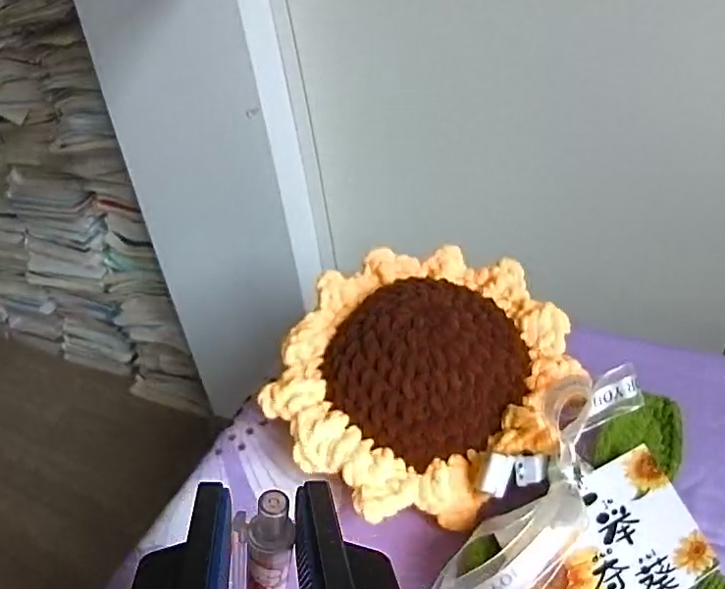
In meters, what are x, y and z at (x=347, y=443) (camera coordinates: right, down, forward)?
(-0.008, 0.086, 0.345)

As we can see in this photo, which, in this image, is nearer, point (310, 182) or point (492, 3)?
point (492, 3)

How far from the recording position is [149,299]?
3.404 ft

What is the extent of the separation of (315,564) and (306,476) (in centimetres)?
30.2

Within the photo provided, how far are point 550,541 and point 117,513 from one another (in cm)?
89.7

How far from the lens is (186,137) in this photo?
0.686 metres

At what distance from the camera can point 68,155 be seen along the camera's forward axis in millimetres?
912

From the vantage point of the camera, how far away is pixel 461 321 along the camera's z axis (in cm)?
36.5

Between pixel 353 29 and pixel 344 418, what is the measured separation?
43.1 centimetres

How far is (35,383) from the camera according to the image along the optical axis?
124.1 cm

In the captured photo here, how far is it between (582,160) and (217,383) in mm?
669

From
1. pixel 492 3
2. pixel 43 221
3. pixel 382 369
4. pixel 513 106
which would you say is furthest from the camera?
pixel 43 221

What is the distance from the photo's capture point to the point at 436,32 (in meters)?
0.572

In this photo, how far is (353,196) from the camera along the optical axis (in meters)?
0.734

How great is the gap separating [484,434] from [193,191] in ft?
1.729

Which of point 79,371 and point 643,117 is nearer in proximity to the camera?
point 643,117

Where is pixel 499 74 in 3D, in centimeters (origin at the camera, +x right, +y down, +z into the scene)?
(14.4, -22.1, 57.4)

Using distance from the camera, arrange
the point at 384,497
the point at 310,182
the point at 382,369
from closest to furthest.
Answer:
the point at 384,497
the point at 382,369
the point at 310,182

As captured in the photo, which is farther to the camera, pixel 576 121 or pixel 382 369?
pixel 576 121

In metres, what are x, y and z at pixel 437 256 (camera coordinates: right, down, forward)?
(0.056, -0.029, 0.451)

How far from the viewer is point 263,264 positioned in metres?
0.765

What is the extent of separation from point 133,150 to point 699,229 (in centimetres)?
68.3

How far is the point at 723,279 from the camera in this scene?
1.963 ft
